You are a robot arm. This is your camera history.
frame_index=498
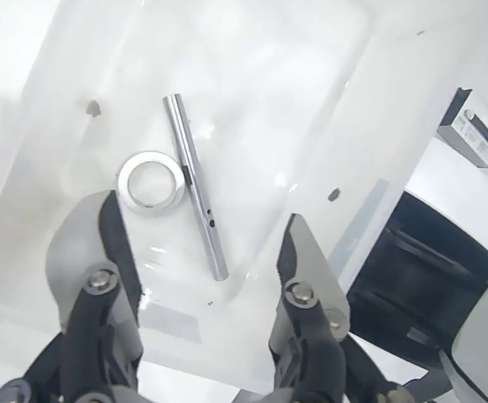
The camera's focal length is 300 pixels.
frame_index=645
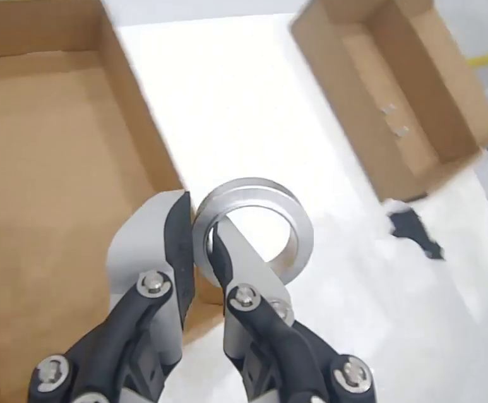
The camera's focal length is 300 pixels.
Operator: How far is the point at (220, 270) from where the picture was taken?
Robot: ~11.7 cm
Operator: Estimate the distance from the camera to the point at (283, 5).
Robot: ~164.8 cm
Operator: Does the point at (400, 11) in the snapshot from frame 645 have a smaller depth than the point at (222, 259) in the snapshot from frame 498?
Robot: No
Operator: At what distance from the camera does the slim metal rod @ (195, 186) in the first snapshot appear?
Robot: ~24.9 cm
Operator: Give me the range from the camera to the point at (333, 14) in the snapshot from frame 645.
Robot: ~55.4 cm
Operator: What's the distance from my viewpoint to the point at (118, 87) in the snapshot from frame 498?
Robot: ~21.8 cm
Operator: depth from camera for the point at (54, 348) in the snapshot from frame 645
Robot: ~23.4 cm
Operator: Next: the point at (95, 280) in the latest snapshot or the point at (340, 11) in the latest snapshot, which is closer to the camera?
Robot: The point at (95, 280) in the latest snapshot
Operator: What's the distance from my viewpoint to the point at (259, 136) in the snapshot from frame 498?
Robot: ~26.7 cm
